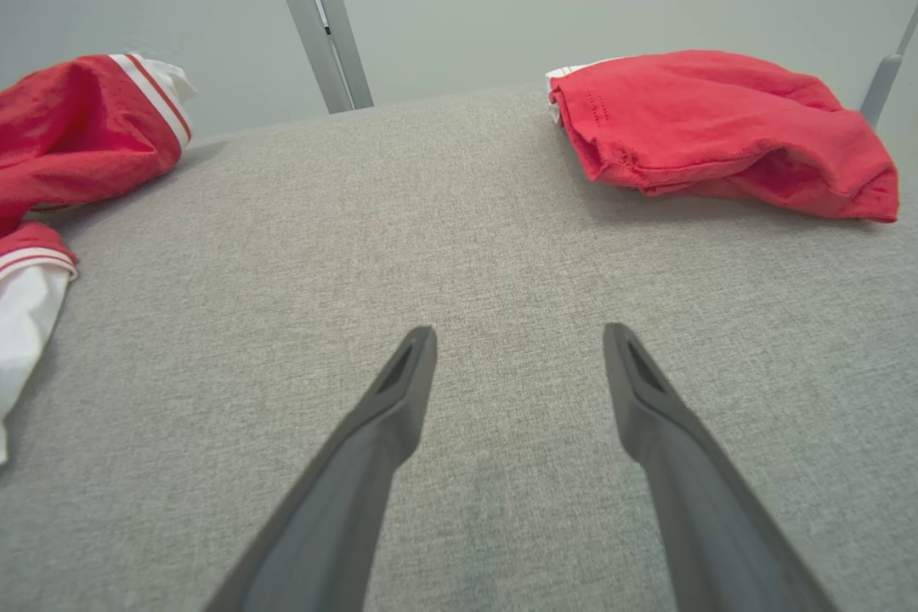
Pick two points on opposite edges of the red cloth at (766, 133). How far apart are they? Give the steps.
True size ~ 16.1 cm
Endpoints: (559, 107), (884, 148)
Size in the image = sqrt((884 - 559)**2 + (148 - 107)**2) = 328 px
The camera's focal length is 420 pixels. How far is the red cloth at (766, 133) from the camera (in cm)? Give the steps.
Distance = focal length * true size / size in the image = 420 * 16.1 / 328 = 20.6 cm
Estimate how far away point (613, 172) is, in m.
0.19
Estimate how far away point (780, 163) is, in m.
0.19
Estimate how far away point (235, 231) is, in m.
0.24
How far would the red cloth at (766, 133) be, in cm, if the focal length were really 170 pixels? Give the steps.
Distance = focal length * true size / size in the image = 170 * 16.1 / 328 = 8.3 cm
